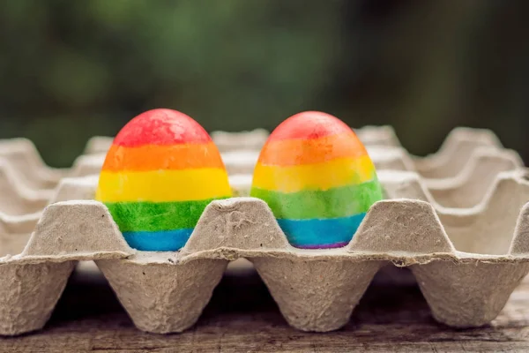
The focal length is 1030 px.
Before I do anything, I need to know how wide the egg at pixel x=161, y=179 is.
1.7 in
